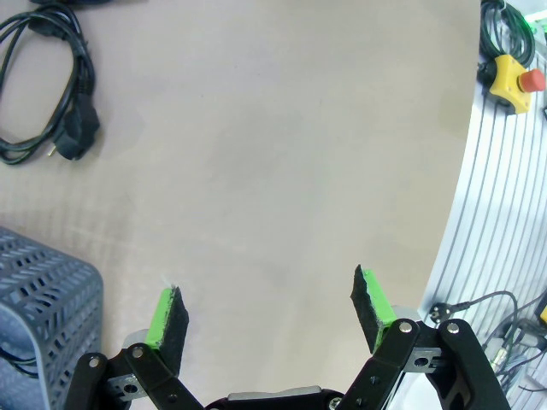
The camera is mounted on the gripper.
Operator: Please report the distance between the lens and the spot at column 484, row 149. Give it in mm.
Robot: ~421 mm.
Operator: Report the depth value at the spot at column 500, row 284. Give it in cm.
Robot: ~45.7 cm.
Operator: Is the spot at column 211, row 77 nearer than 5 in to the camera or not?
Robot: No.
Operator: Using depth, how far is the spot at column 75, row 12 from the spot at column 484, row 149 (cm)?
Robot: ~58.7 cm.
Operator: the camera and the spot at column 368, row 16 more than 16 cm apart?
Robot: Yes.
